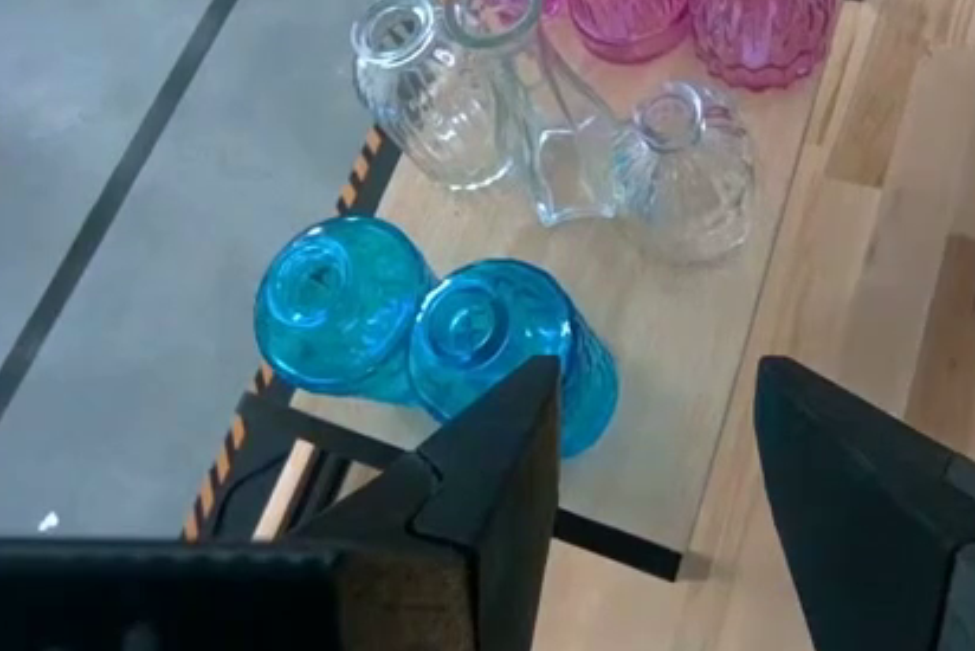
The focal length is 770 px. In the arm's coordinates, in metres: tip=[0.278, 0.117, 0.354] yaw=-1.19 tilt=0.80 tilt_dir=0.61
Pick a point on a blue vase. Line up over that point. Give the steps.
Blue vase: at (495, 320)
Spot straight below the gripper: (770, 547)
Gap right in the picture ≈ -0.071 m
Gap up in the picture ≈ 0.056 m
Picture right, in the arm's axes = (cos(yaw), sin(yaw)) = (cos(-1.19), sin(-1.19)) = (0.372, -0.928)
Picture up, in the arm's axes = (-sin(yaw), cos(yaw)) = (0.928, 0.372)
Move = gap right × picture right + gap up × picture up = -0.071 × (0.372, -0.928) + 0.056 × (0.928, 0.372) = (0.026, 0.087) m
Target = tip + move = (0.278, 0.117) + (0.026, 0.087) = (0.304, 0.204) m
Length of the move = √(0.026² + 0.087²) = 0.091 m
Lined up before moving (within 0.02 m)? 0.091 ≥ 0.02, so no
